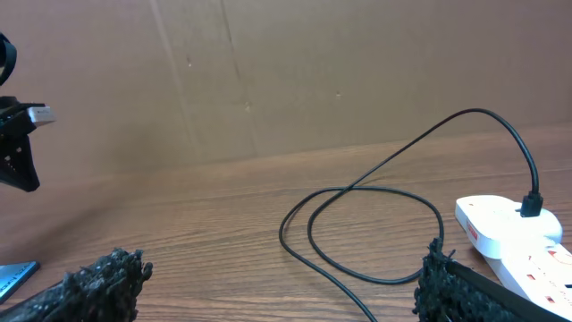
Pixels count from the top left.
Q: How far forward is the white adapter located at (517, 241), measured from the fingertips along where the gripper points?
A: 13.9 centimeters.
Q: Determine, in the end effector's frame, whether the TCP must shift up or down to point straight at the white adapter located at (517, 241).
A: Down.
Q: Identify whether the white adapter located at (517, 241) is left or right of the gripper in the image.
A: Right.
